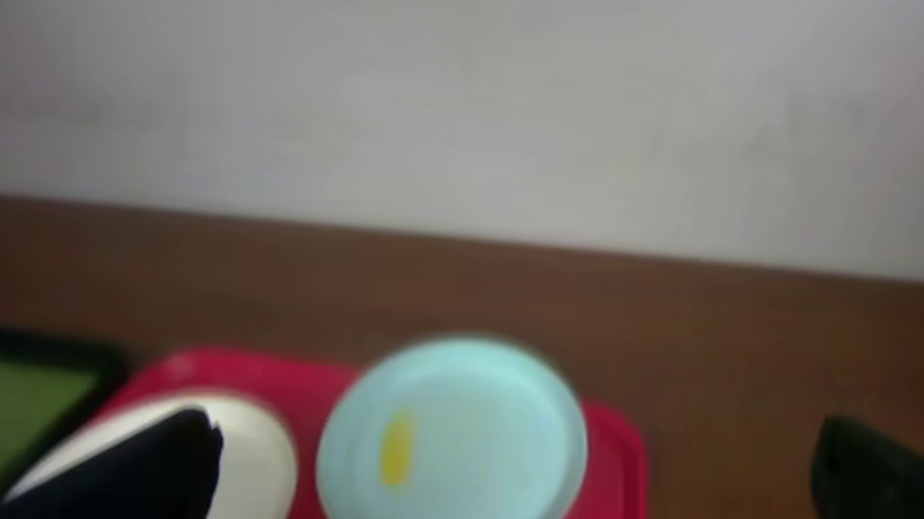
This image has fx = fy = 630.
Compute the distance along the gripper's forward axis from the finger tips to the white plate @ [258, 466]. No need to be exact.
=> roughly 25 cm
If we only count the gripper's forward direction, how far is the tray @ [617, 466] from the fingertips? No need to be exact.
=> roughly 26 cm
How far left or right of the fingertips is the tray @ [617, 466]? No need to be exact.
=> right: 8 cm
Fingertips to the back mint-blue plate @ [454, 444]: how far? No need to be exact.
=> roughly 39 cm
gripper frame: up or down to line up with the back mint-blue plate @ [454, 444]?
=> down
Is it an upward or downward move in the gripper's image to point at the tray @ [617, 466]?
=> down
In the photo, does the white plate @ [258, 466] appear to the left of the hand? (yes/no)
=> yes
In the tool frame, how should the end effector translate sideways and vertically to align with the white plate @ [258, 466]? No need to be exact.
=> left: 18 cm, then down: 28 cm
